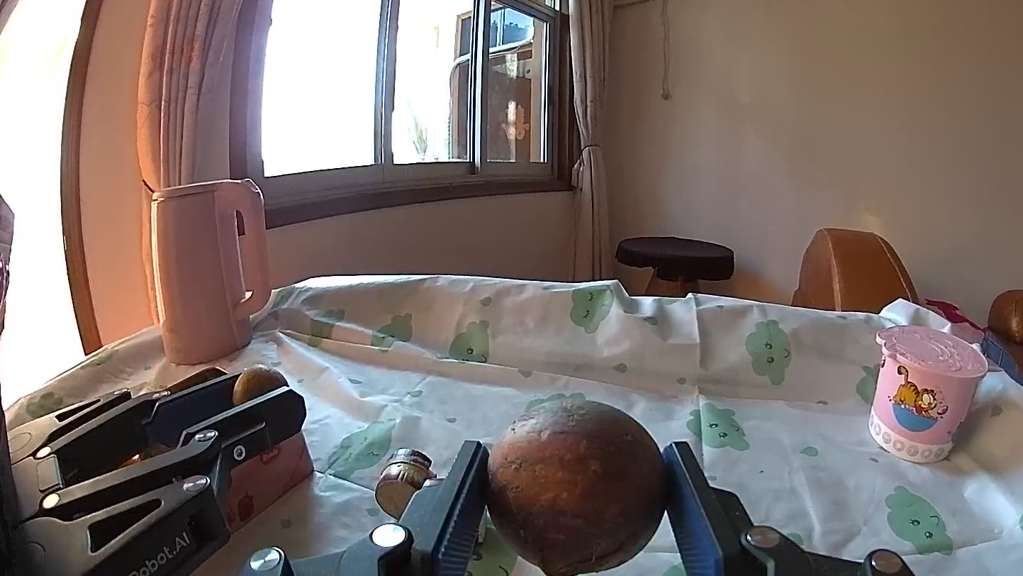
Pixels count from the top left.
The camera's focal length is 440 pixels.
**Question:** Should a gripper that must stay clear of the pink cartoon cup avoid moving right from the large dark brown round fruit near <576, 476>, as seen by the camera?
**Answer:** yes

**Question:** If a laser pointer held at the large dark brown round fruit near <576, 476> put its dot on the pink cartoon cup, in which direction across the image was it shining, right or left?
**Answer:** right

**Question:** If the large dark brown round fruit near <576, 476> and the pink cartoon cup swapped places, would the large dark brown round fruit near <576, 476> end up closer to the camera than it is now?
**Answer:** no

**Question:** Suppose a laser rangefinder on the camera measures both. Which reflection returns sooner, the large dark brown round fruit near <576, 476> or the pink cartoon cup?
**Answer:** the large dark brown round fruit

